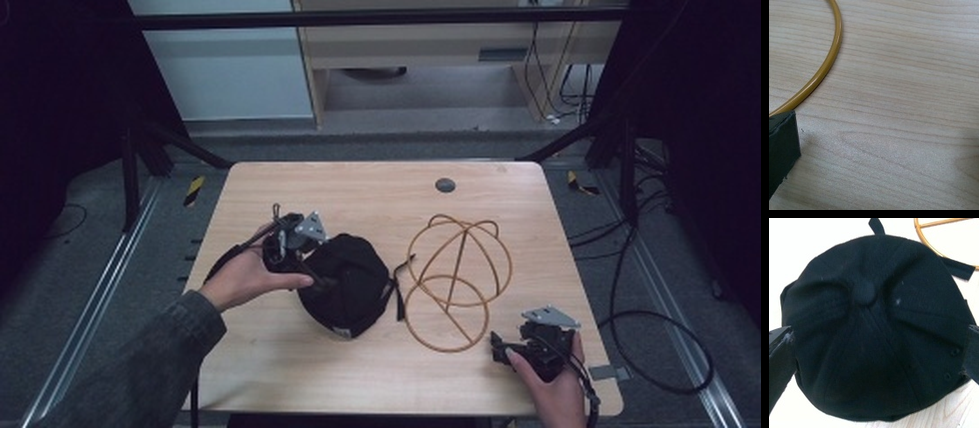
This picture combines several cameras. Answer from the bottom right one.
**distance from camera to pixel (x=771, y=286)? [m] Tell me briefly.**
Roughly 0.247 m from the viewpoint.

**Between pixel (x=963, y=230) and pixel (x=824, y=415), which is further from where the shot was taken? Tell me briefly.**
Pixel (x=963, y=230) is further away.

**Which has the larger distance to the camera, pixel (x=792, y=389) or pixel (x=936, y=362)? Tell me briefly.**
I think pixel (x=792, y=389).

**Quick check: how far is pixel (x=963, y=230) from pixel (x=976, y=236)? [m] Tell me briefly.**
0.017 m or so.

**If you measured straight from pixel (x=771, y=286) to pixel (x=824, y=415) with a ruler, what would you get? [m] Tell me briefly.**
0.179 m

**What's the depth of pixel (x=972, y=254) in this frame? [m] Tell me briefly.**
Maybe 0.237 m.

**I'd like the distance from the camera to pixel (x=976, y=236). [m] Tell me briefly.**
0.241 m from the camera.

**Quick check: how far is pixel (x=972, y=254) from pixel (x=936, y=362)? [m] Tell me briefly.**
About 0.161 m apart.

